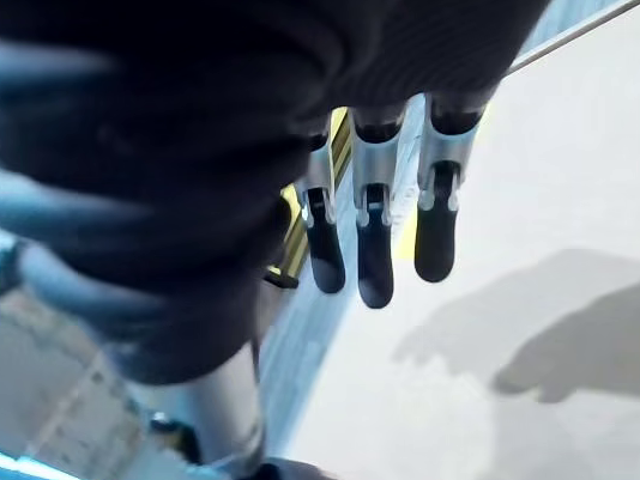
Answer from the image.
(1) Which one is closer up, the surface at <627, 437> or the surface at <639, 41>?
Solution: The surface at <627, 437>
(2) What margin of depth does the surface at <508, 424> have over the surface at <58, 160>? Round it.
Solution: 10 cm
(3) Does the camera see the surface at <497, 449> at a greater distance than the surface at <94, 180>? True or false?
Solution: True
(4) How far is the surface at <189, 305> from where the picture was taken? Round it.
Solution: 8 cm
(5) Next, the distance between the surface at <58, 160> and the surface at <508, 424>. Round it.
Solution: 17 cm
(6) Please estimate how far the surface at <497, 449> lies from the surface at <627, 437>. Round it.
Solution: 4 cm
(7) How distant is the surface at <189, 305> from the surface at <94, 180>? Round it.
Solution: 3 cm
